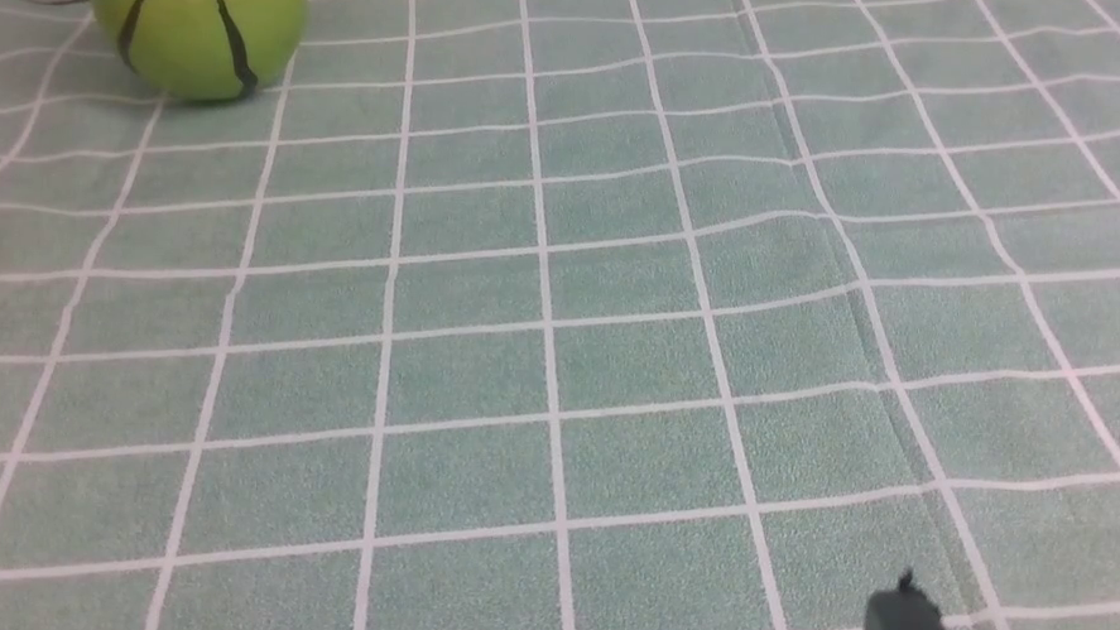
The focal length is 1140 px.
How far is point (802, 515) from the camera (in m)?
0.283
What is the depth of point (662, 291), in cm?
35.1
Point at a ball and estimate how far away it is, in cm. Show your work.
Pixel: (200, 5)
Opposite edges: (94, 13), (308, 13)
Span in pixels = 308 - 94 = 214 px
True span ≈ 7.5 cm
Distance = focal length * true span / span in pixels = 1140 * 7.5 / 214 = 40.0 cm
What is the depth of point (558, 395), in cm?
31.9
